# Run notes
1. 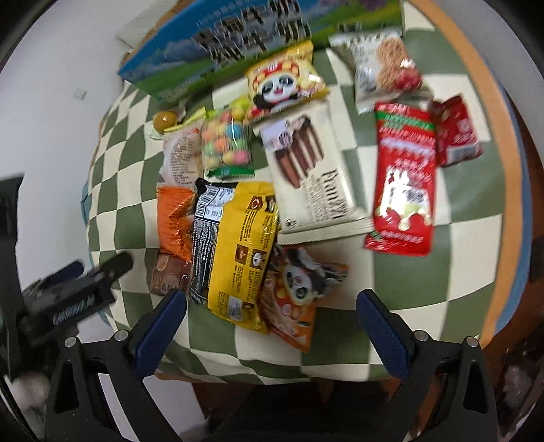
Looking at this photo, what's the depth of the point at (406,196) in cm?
16.0 cm.
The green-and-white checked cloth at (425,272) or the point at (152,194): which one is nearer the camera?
The green-and-white checked cloth at (425,272).
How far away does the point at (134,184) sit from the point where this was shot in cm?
29.8 cm.
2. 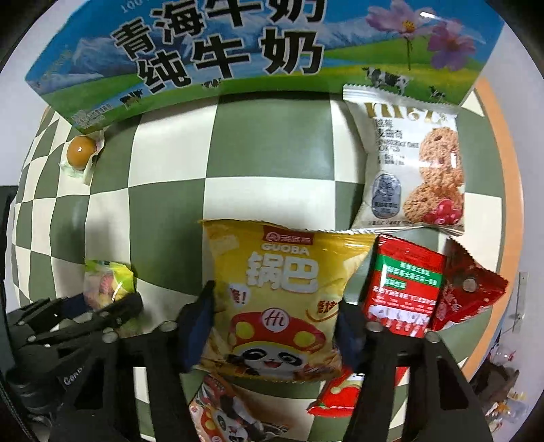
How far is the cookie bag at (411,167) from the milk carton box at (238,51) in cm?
11.4 cm.
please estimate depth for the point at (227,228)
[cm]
9.7 cm.
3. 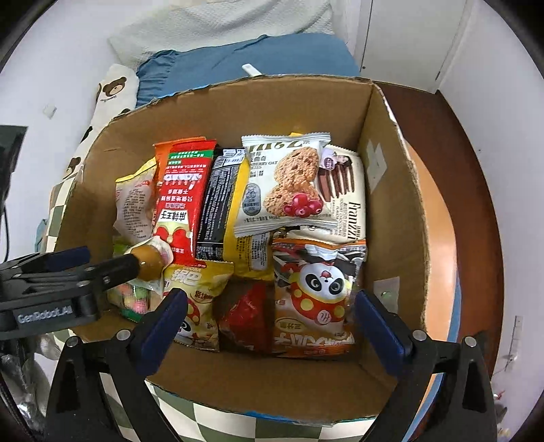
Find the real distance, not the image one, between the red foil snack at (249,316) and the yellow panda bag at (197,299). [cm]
4.7 cm.
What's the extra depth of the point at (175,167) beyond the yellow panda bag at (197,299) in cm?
3.7 cm.
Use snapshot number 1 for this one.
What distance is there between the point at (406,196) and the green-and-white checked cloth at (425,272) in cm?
7.3 cm.
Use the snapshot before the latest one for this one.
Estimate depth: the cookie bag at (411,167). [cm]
9.4 cm.
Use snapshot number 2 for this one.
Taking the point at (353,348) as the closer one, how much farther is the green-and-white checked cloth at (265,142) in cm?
4.3 cm.
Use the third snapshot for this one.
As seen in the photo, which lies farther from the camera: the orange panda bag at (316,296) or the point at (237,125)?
The point at (237,125).
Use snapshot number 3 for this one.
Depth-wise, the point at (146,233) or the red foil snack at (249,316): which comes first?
The red foil snack at (249,316).
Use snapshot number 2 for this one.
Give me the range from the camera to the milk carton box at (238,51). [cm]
8.1 cm.
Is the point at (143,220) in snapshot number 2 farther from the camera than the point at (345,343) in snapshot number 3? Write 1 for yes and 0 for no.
0
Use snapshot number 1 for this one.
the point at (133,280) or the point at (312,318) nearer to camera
The point at (312,318).
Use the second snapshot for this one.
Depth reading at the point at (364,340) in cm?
6.8 cm.
